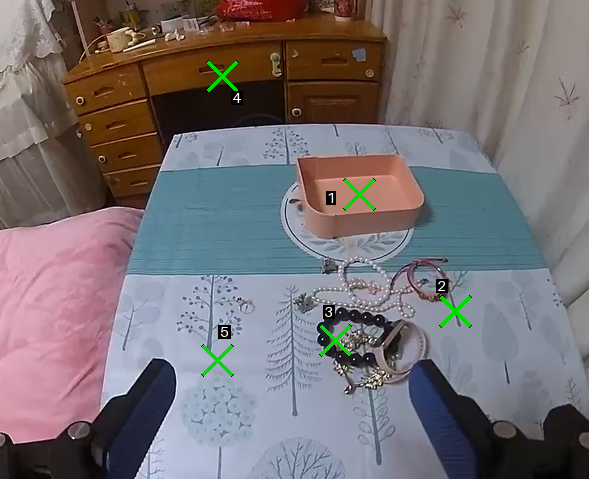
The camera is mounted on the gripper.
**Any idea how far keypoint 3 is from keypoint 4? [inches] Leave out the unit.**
43.6

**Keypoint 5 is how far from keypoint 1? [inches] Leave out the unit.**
13.6

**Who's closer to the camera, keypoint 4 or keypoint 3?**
keypoint 3

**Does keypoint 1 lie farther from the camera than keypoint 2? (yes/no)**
yes

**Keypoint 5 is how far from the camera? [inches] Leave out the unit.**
14.4

